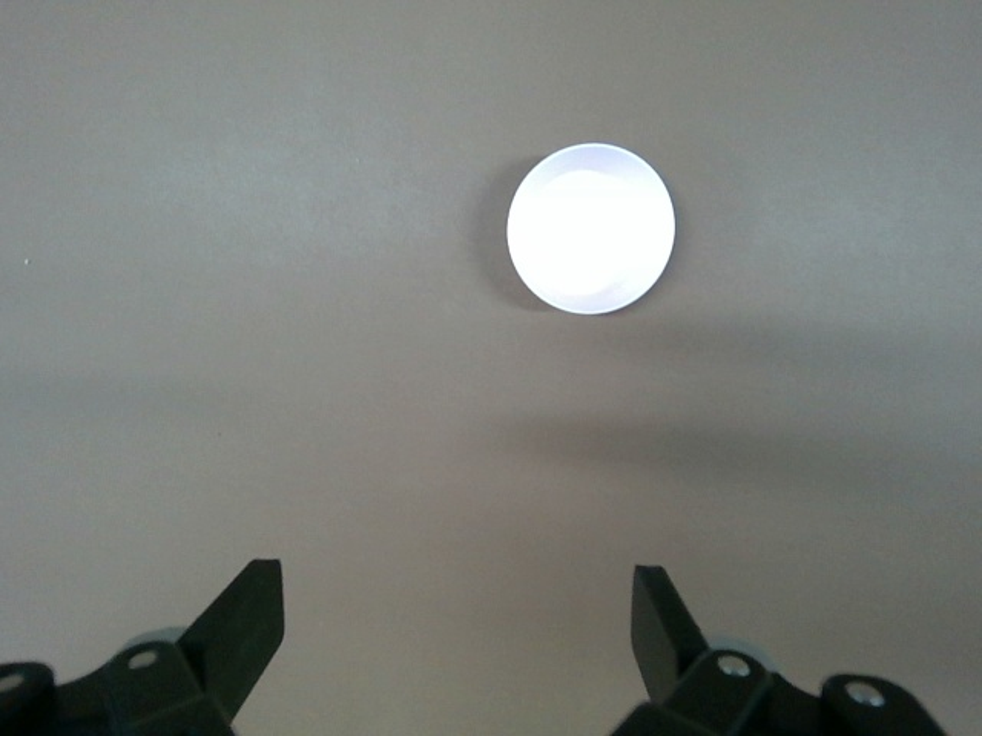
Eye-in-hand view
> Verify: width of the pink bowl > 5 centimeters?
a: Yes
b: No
a
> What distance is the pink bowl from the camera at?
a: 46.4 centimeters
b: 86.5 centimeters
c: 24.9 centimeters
a
